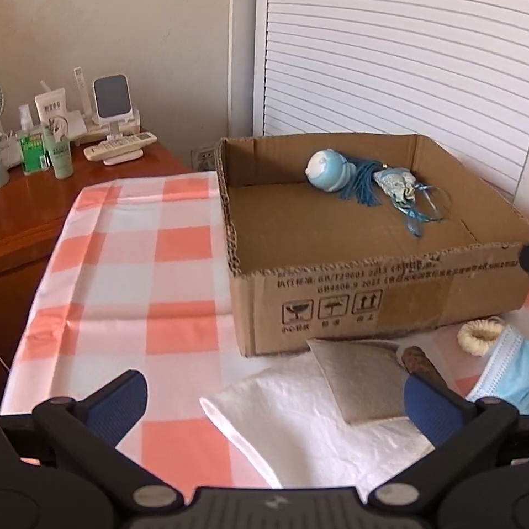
Hooking the blue face mask and towing it leftward across the picture would take it which way, toward the centre or away from the centre?
[A] away from the centre
[B] toward the centre
B
In a vertically flipped version of this photo, is the blue face mask on the left or right?
[A] right
[B] left
A
When adding a border on one side to centre the blue tassel, which side gets the border, left or right?
[A] left
[B] right
B
To touch the blue face mask, would the camera have to travel farther than the blue tassel is from it?
[A] yes
[B] no
B
If you slide a card upward over the picture from the bottom, which of the blue tassel or the blue face mask disappears sooner?
[A] the blue face mask
[B] the blue tassel
A
To remove the part of the pink-and-white checked cloth seen at <135, 286> from the shot by discarding one half, right or left, which half goes?
[A] left
[B] right
A
